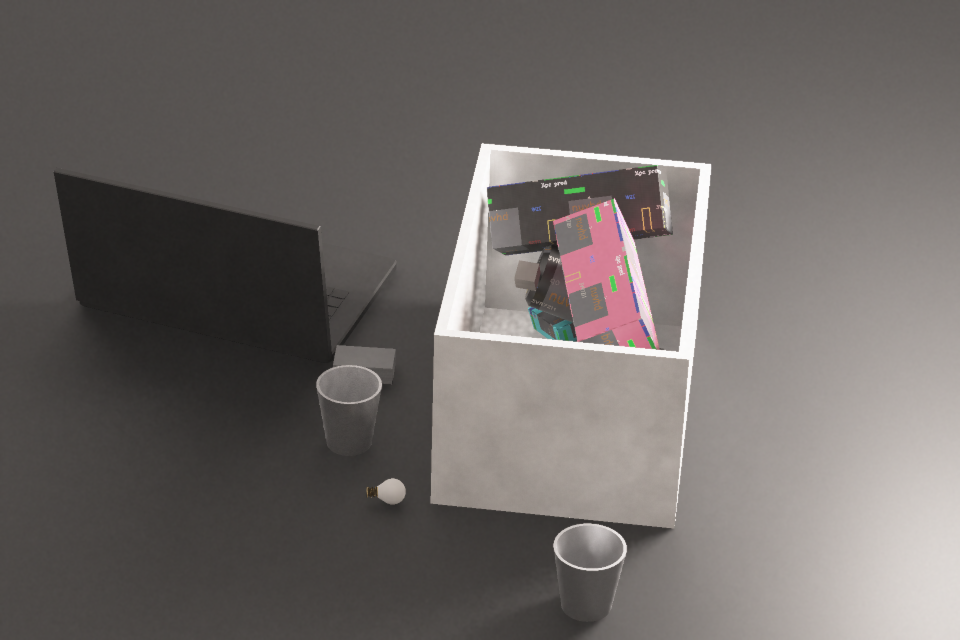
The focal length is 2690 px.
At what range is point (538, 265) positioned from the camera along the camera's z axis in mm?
2915

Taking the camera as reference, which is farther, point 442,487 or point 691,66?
point 691,66

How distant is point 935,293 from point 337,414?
78.3 centimetres

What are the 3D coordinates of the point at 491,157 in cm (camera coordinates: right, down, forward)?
(1.3, -18.4, 303.9)

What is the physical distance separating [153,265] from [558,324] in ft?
1.53

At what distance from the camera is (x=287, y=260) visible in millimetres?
2967

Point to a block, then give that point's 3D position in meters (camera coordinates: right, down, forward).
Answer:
(527, 275), at (0.051, -0.048, 2.911)

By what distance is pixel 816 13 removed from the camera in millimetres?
3781

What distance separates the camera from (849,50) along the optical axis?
3.70 meters

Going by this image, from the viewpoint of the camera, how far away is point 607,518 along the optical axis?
9.319 feet

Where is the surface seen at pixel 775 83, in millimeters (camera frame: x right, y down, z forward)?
(398, -318, 3616)

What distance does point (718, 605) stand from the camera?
2.74 m

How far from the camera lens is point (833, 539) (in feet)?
9.28

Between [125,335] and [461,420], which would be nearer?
[461,420]

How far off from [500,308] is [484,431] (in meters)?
0.38

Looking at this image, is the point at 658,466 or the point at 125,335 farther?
the point at 125,335

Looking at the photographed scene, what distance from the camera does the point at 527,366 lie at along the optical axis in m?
2.74

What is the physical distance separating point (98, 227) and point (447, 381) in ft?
1.68
